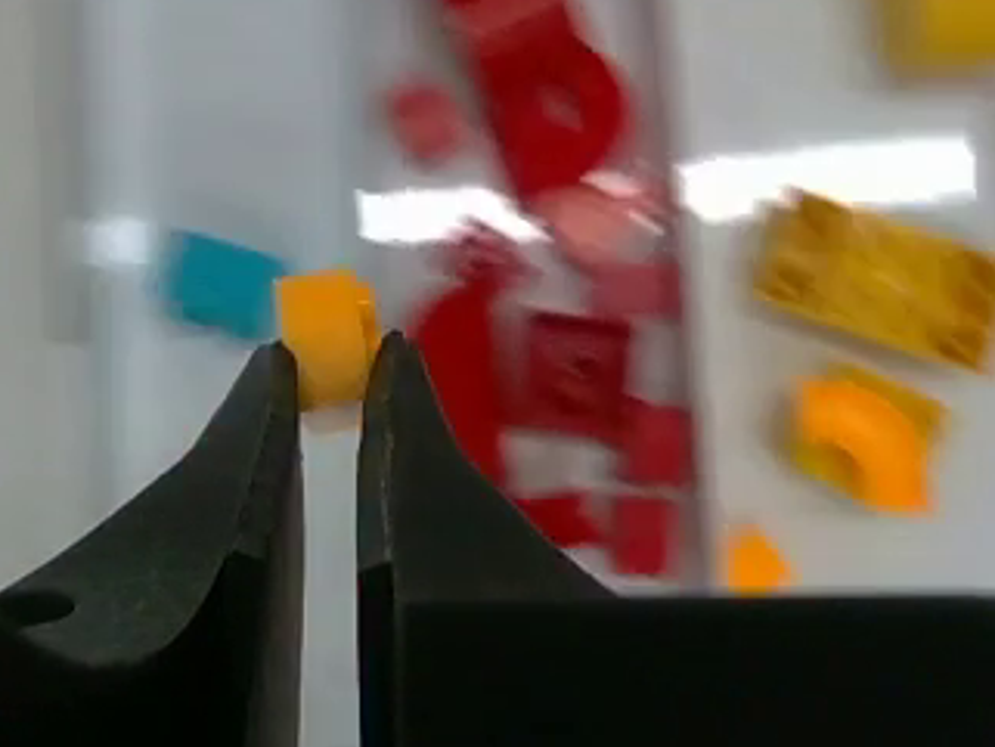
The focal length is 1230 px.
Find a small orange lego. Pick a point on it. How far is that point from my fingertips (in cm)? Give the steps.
Where the fingertips would meet: pixel (344, 369), depth ~ 14.9 cm
Small orange lego: pixel (327, 311), depth ~ 14.7 cm
Forward = object depth - fingertip depth = 14.7 - 14.9 = -0.2 cm
Right of the fingertips ~ -0.2 cm
Down from the fingertips ~ -0.7 cm
Total distance = sqrt(forward**2 + right**2 + down**2) = sqrt((-0.2)**2 + (-0.2)**2 + (-0.7)**2) = 0.8 cm
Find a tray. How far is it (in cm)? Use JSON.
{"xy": [72, 79], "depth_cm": 36.8}
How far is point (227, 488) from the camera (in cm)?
9.8
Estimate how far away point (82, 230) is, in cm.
36.3
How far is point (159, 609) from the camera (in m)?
0.073
